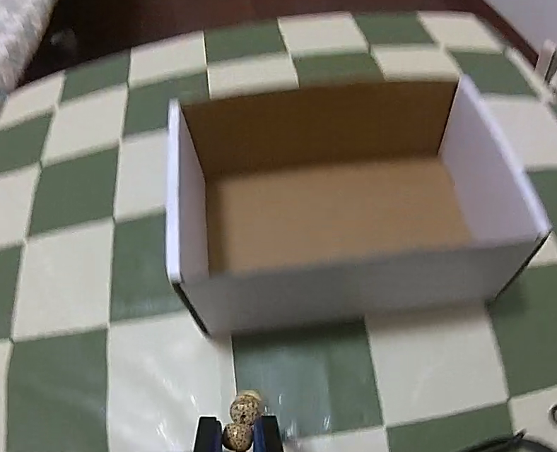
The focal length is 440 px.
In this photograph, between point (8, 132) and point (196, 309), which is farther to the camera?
point (8, 132)

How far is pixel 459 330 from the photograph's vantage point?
0.754ft

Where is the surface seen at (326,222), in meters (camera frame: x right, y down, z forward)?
(0.030, -0.002, 0.273)

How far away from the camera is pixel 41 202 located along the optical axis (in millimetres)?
307

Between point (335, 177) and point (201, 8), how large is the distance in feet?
4.277

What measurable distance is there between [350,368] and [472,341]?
74 millimetres

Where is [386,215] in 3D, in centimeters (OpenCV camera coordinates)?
(6.9, -0.9, 27.5)

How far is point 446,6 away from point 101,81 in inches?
53.46

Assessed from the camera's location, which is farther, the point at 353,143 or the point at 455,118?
the point at 353,143

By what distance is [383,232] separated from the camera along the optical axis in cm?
26.8

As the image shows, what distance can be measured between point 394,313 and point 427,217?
0.073 metres

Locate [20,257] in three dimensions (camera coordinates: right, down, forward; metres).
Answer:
(-0.189, 0.016, 0.279)

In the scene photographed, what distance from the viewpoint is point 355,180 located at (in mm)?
291

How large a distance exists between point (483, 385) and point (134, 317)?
0.682ft

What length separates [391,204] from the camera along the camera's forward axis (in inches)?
10.99

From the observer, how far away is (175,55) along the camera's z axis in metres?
0.399

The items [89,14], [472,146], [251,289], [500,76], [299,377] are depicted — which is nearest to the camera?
[251,289]

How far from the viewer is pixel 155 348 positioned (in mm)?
234

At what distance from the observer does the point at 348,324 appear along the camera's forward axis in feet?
0.773

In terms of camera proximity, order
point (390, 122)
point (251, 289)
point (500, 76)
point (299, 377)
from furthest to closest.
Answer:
point (500, 76) → point (390, 122) → point (299, 377) → point (251, 289)

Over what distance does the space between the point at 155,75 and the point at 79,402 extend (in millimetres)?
296

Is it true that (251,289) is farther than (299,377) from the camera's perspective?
No

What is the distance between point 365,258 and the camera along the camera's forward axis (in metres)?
0.182
